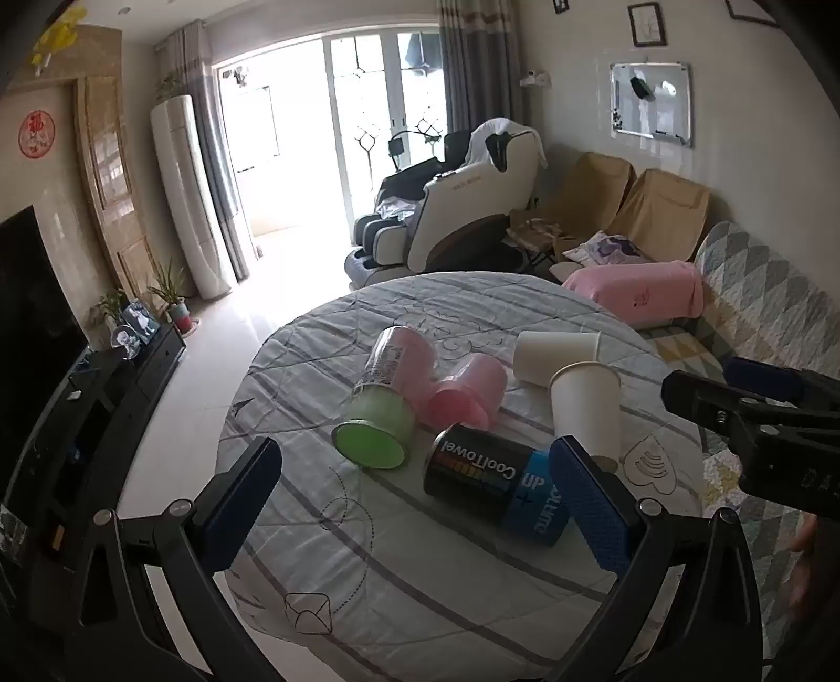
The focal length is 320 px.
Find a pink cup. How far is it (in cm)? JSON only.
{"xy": [471, 394], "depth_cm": 25.9}
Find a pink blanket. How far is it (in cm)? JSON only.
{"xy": [643, 292], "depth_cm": 81.6}
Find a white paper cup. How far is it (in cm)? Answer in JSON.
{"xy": [541, 353], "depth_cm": 30.2}
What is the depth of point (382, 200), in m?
2.074
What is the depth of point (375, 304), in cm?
49.3
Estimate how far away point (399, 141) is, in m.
1.899
